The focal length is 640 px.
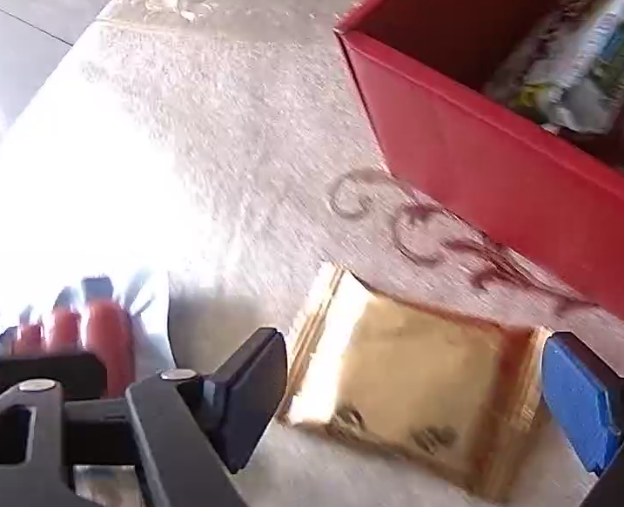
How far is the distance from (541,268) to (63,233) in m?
0.182

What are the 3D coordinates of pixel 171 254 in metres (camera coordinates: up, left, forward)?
(-0.001, 0.051, 0.232)

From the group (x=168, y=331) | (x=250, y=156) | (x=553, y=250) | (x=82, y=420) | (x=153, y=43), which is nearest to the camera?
(x=82, y=420)

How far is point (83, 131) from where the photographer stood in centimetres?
27.3

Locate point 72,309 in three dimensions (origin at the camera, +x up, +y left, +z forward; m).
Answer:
(-0.021, 0.086, 0.221)

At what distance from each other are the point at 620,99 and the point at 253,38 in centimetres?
16.2

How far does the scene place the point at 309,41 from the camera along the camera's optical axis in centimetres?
25.6

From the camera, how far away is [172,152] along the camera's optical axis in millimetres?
251

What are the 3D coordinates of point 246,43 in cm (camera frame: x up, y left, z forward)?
(8.8, 2.9, 26.6)

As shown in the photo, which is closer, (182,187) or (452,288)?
(452,288)

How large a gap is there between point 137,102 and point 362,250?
0.127 meters

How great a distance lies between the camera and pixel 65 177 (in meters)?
0.265

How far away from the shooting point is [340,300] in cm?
20.5

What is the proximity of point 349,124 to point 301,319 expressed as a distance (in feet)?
0.244

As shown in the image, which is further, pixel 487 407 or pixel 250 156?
pixel 250 156

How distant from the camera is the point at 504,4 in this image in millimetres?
197

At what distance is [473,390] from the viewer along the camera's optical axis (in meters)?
0.173

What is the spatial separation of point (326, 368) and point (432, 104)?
3.37 inches

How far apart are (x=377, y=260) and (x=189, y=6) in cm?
16.4

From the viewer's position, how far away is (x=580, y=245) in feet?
0.504

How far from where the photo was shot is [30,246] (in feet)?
0.837

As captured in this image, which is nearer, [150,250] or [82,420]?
[82,420]

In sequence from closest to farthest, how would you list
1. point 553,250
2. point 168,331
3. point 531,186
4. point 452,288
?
point 531,186
point 553,250
point 452,288
point 168,331
